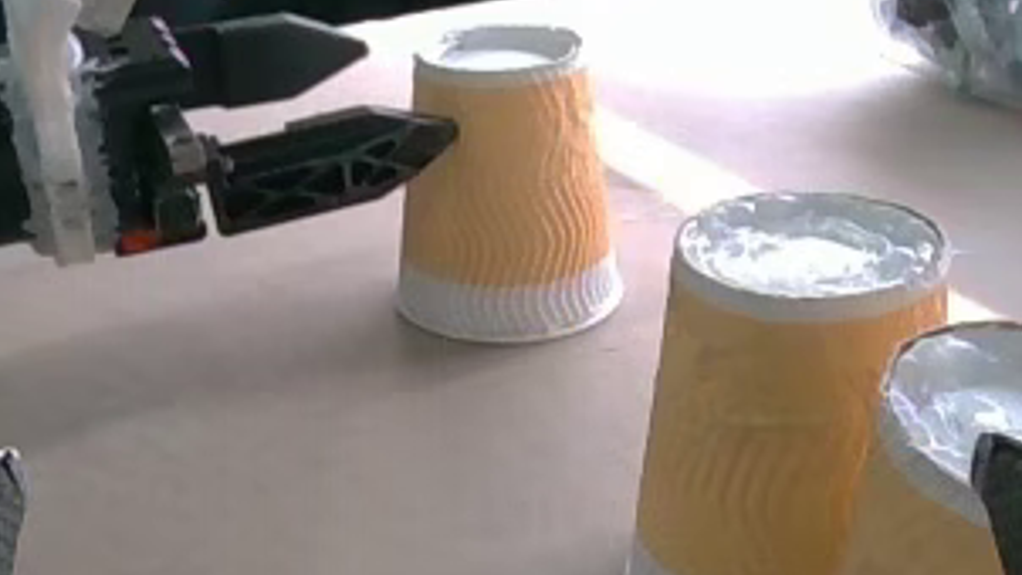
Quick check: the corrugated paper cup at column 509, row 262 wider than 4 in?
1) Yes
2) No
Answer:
2
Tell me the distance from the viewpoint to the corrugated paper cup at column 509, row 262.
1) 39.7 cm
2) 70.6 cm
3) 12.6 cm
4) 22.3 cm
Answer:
1
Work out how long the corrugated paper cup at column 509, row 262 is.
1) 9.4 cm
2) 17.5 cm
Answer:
1
